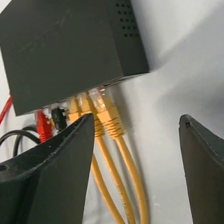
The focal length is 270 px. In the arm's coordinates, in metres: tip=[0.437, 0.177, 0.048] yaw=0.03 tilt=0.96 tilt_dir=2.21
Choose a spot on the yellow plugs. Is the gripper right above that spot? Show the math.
Yellow plugs: pixel (101, 109)
Where the gripper would land: (168, 109)
Error right in the image ≈ -0.050 m
Error up in the image ≈ -0.004 m
Image right, in the arm's axes = (cos(yaw), sin(yaw)) = (cos(0.03), sin(0.03)) = (1.000, 0.030)
Image up, in the arm's axes = (-sin(yaw), cos(yaw)) = (-0.030, 1.000)
Move = error right × image right + error up × image up = -0.050 × (1.000, 0.030) + (-0.004) × (-0.030, 1.000) = (-0.050, -0.005) m
New position = tip + move = (0.437, 0.177) + (-0.050, -0.005) = (0.387, 0.172) m
Distance to move = √((-0.050)² + (-0.005)²) = 0.050 m
Lined up (within 0.02 m)? 0.050 ≥ 0.02, so no
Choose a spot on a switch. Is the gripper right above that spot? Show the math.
Switch: pixel (64, 26)
Where the gripper would land: (168, 109)
Error right in the image ≈ -0.074 m
Error up in the image ≈ 0.056 m
Image right, in the arm's axes = (cos(yaw), sin(yaw)) = (cos(0.03), sin(0.03)) = (1.000, 0.030)
Image up, in the arm's axes = (-sin(yaw), cos(yaw)) = (-0.030, 1.000)
Move = error right × image right + error up × image up = -0.074 × (1.000, 0.030) + 0.056 × (-0.030, 1.000) = (-0.076, 0.054) m
New position = tip + move = (0.437, 0.177) + (-0.076, 0.054) = (0.361, 0.231) m
Distance to move = √((-0.076)² + 0.054²) = 0.093 m
Lined up (within 0.02 m)? 0.093 ≥ 0.02, so no
